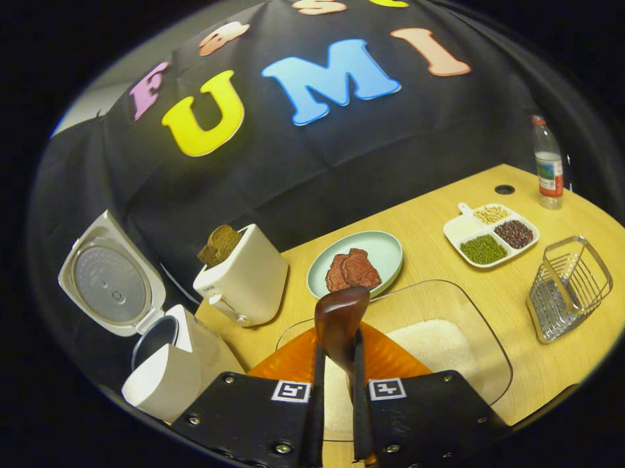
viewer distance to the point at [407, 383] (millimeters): 56
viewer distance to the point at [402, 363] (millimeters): 78
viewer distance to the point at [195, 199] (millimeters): 666
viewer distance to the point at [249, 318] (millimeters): 399
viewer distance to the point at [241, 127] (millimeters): 540
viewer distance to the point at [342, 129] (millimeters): 515
